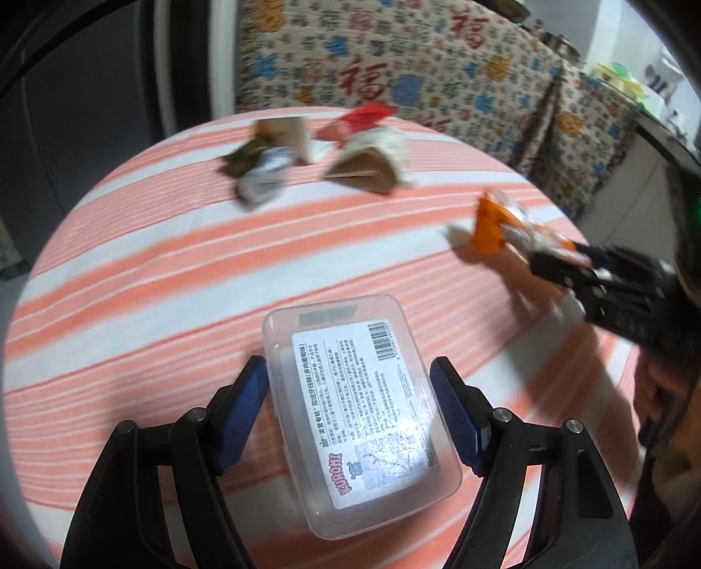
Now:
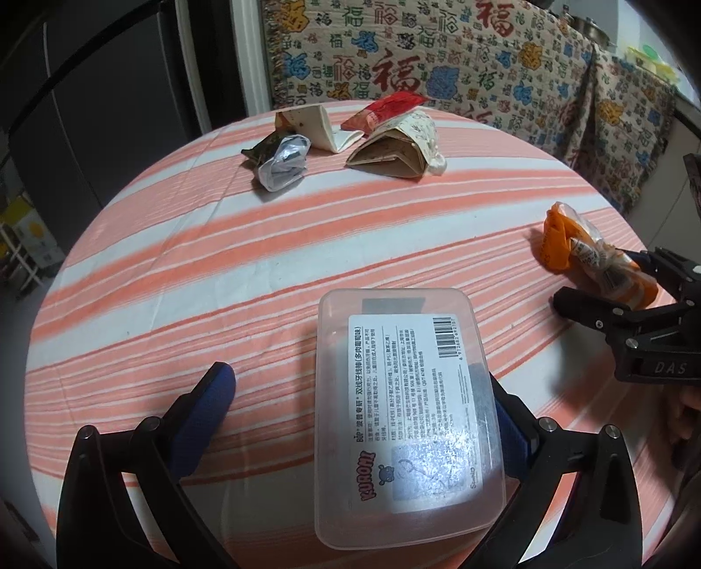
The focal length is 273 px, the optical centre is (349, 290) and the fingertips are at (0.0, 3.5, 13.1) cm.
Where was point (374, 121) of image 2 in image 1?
[347, 132]
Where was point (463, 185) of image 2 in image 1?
[431, 200]
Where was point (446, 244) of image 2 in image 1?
[417, 258]
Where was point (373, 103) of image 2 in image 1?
[347, 113]
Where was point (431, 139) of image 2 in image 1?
[403, 157]
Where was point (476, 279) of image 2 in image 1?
[440, 291]
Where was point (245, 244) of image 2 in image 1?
[233, 255]
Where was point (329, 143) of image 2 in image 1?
[304, 153]
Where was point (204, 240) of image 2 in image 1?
[190, 250]
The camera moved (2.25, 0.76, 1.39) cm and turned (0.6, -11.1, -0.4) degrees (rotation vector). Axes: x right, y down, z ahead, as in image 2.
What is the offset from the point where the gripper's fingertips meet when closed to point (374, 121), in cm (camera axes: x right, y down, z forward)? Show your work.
Match in image 1: (347, 132)
Lens distortion: too large to triangulate
Estimated depth ≈ 23.8 cm
Right of the camera ≈ 2.6 cm
Down from the camera ≈ -17.2 cm
From the fingertips = (right, down, depth) − fingertips = (2.6, -17.2, 23.8) − (0.0, 3.5, 13.1) = (2.6, -20.7, 10.7) cm
Between the fingers? no
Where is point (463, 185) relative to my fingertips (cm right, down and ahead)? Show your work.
Match in image 1: (431, 200)
Lens distortion: too large to triangulate
Estimated depth ≈ 19.6 cm
Right of the camera ≈ 9.3 cm
Down from the camera ≈ -8.6 cm
From the fingertips = (right, down, depth) − fingertips = (9.3, -8.6, 19.6) − (0.0, 3.5, 13.1) = (9.3, -12.1, 6.5) cm
Between the fingers? no
